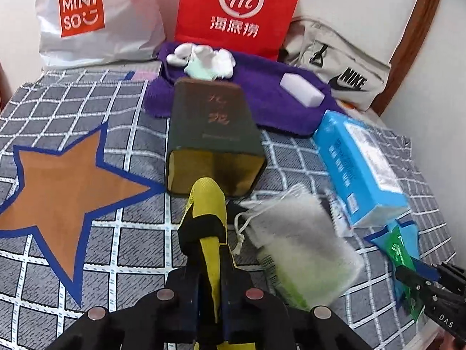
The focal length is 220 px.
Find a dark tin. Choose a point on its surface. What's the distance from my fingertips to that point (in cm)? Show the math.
Where the fingertips would meet: at (207, 252), depth ≈ 13.1 cm
Dark tin: at (214, 139), depth ≈ 16.6 cm
Ahead = object depth - fingertip depth = 16.6 - 13.1 = 3.5 cm
Right of the fingertips ≈ 0.5 cm
Down from the fingertips ≈ -7.7 cm
Total distance = √(ahead² + right² + down²) = √(3.5² + 0.5² + (-7.7)²) = 8.5 cm
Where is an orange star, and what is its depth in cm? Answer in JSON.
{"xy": [63, 189], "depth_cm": 18.0}
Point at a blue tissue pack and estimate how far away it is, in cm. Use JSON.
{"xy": [358, 171], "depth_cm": 21.1}
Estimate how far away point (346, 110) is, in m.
0.437
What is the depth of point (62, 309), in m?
0.124
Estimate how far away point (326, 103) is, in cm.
37.0
